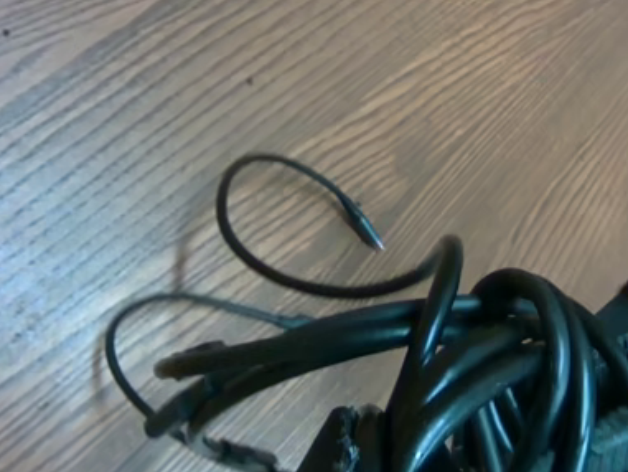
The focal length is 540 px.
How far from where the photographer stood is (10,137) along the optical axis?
291 mm

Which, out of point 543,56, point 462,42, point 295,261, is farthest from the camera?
point 543,56

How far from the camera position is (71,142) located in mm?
303

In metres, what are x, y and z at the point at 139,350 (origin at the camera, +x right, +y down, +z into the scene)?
(-0.090, 0.060, 0.294)

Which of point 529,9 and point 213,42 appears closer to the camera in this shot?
point 213,42

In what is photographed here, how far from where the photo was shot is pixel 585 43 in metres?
0.565

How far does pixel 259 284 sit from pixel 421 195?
0.149m

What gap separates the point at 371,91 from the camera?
1.333ft

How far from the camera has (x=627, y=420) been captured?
0.110 meters

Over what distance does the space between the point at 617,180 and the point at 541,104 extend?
12.9 centimetres

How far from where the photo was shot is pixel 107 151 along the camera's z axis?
0.311 m

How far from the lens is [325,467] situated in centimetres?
7.0

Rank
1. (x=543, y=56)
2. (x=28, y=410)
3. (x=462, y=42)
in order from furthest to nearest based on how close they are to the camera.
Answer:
(x=543, y=56)
(x=462, y=42)
(x=28, y=410)

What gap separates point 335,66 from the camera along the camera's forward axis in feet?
1.298

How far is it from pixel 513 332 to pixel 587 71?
0.562 meters

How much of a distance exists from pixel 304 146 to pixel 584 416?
293mm

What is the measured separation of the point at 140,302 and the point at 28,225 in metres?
0.065

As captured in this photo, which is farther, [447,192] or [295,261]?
[447,192]

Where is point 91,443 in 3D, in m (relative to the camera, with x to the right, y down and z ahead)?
(-0.107, 0.101, 0.275)

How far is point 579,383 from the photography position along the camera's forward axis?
0.097m

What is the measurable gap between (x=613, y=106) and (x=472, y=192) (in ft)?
0.888

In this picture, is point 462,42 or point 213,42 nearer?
point 213,42

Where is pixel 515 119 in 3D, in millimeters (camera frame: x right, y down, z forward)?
(187, -108, 480)
